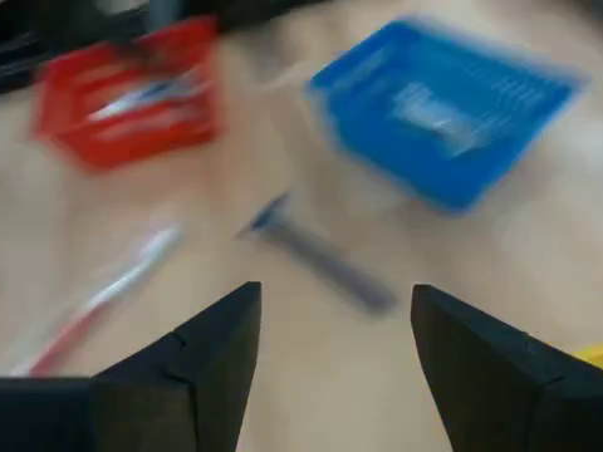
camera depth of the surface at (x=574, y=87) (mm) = 260
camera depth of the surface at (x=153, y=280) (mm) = 287
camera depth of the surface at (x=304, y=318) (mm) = 257
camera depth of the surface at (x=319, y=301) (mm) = 261
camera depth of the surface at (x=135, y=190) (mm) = 341
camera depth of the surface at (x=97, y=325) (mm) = 274
